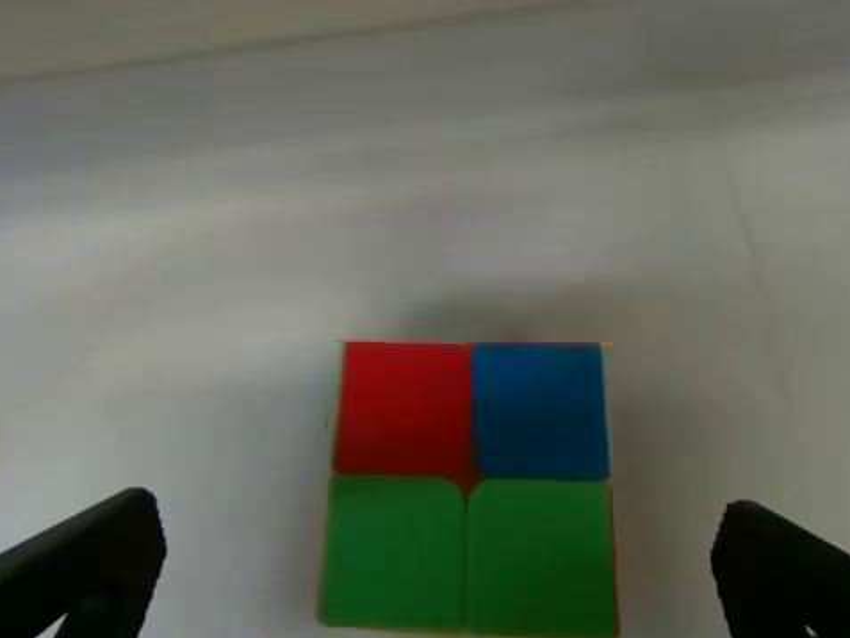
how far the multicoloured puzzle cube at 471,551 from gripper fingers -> 1.0 centimetres
